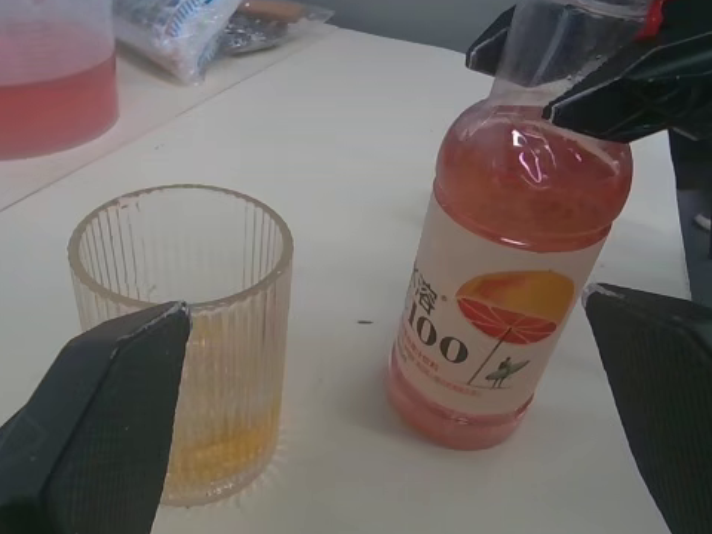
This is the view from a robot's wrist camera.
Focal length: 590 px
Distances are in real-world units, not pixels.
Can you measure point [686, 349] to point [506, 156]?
106 millimetres

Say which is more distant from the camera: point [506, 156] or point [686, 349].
point [506, 156]

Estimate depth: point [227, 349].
171 millimetres

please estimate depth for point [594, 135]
165 millimetres

